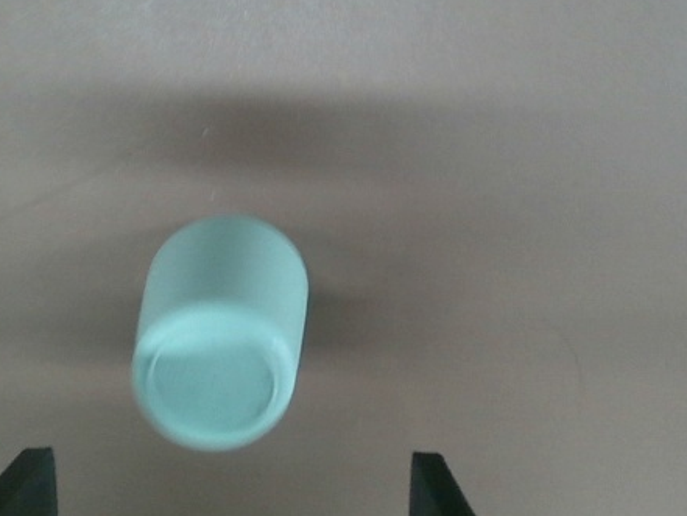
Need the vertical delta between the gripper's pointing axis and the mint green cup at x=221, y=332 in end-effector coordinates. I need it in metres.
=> 0.027 up
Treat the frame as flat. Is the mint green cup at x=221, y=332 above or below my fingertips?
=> above
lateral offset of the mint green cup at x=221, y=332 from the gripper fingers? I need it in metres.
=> 0.008 to the left
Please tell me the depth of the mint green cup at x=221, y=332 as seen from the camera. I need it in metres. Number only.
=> 0.202
